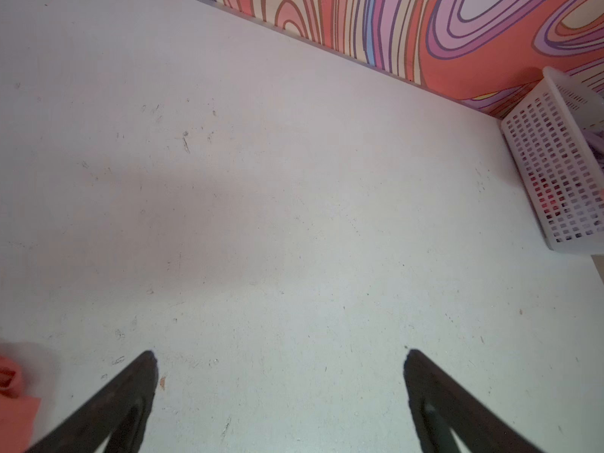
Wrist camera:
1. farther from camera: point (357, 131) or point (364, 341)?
point (357, 131)
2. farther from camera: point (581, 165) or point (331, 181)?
point (581, 165)
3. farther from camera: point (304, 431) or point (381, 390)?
point (381, 390)
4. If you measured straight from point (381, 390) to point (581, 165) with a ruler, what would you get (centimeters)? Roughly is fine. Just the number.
50
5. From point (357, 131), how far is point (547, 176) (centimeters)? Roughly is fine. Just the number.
40
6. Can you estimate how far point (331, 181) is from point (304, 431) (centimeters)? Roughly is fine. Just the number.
24
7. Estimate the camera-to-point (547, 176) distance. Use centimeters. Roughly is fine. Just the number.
51
